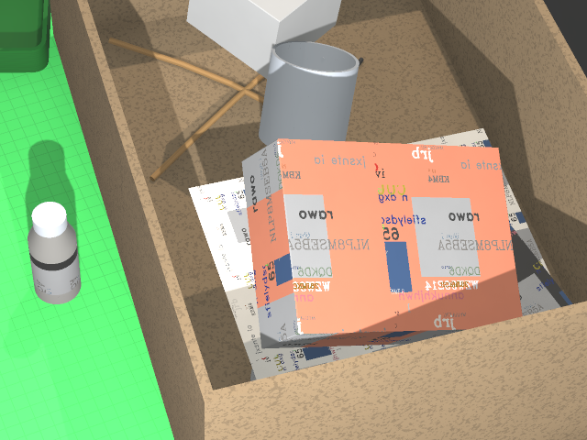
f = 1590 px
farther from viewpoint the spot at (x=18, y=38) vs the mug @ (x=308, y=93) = The spot at (x=18, y=38).
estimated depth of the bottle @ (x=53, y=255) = 140 cm.
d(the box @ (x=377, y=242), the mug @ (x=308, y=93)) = 20 cm.
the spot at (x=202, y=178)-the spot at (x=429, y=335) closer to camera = The spot at (x=429, y=335).
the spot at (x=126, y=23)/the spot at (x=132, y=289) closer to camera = The spot at (x=132, y=289).
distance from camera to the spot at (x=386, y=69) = 166 cm.
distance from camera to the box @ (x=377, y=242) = 126 cm.
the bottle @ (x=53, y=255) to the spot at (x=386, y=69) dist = 44 cm.
